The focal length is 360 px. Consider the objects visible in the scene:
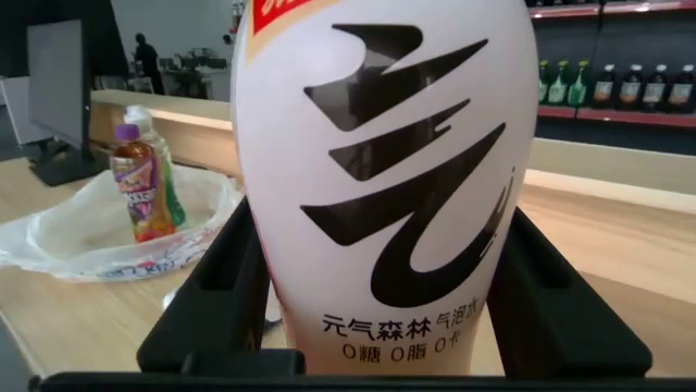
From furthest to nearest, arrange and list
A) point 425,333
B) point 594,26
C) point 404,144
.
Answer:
point 594,26 → point 425,333 → point 404,144

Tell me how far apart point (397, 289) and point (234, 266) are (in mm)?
42

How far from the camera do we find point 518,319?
8.4 centimetres

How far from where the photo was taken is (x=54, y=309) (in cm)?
46.8

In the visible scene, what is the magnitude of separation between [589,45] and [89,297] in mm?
2006

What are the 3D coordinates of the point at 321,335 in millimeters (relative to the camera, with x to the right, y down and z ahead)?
(-6, 34, 88)

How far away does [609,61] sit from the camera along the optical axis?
157.7 cm

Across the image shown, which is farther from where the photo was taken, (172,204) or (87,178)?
(87,178)

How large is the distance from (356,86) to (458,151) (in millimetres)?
22

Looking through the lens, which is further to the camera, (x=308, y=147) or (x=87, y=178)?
(x=87, y=178)

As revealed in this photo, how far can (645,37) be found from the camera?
1483 millimetres

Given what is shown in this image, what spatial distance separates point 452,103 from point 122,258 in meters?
0.554

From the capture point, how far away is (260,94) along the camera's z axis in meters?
0.065

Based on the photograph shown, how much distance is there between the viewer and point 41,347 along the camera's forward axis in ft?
1.342

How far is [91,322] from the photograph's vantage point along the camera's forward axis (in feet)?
1.443

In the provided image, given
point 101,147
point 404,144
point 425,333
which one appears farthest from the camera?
point 101,147

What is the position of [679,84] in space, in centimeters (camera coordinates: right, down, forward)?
(131.0, -44.1, 139.8)

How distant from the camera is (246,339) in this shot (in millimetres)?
77

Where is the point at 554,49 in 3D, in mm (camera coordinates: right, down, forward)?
(993, -699, 1687)

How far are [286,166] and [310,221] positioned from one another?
0.012 meters

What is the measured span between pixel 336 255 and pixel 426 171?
0.025 metres

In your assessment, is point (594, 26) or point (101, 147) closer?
point (101, 147)

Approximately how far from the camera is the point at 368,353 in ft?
0.284
